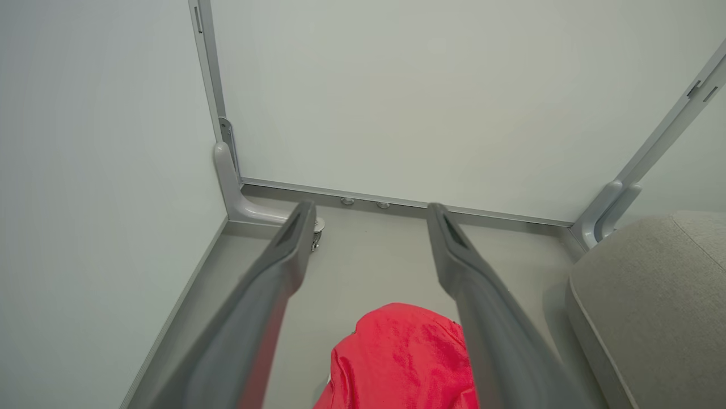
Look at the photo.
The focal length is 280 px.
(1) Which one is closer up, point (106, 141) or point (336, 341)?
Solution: point (106, 141)
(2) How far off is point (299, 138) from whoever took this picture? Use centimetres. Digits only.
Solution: 62.6
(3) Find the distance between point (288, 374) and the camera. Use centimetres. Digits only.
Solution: 46.1
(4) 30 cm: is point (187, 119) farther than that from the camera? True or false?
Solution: true
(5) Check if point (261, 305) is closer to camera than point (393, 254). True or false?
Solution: true
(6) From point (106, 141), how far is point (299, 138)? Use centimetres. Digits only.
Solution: 38.2
